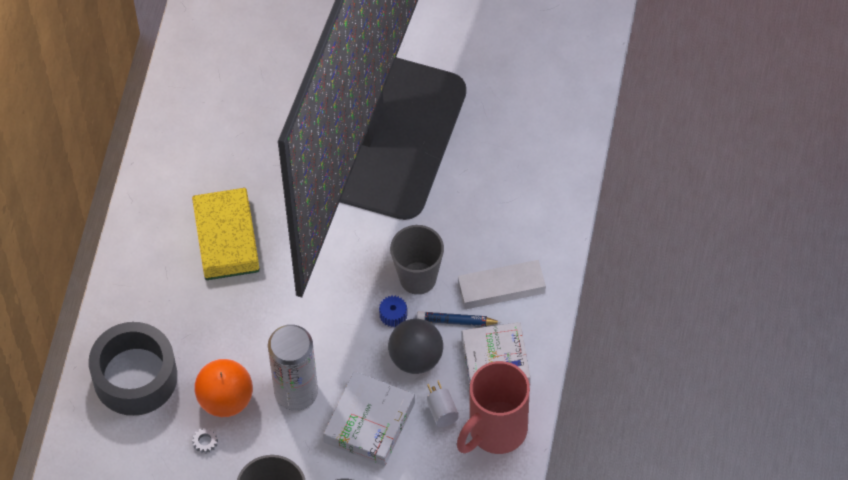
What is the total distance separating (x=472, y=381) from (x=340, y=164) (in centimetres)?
30.4

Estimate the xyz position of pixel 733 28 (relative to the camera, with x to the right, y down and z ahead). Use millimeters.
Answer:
(482, -329, 4393)

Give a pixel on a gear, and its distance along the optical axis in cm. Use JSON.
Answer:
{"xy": [393, 311], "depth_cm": 342.7}

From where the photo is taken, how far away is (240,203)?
11.442 feet

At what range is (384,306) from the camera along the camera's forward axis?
3430 mm

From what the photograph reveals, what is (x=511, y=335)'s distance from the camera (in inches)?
133.90

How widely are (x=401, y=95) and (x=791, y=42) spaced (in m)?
1.004

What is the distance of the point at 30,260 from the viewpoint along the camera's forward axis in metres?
3.942

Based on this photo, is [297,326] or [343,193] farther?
[343,193]

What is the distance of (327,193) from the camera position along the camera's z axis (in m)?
3.318

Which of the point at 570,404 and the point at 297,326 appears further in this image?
the point at 570,404

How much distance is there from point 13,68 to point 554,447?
97.1 cm

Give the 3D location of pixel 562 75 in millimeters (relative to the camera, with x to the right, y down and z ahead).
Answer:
(177, -210, 3605)

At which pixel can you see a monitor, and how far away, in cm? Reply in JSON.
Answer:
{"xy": [362, 127], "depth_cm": 341.3}

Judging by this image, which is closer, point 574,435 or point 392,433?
point 392,433

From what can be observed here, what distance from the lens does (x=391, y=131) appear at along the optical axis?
3558mm

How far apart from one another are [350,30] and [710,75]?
1.277 m

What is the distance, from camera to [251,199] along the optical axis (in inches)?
138.82

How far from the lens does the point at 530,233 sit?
349.8 cm
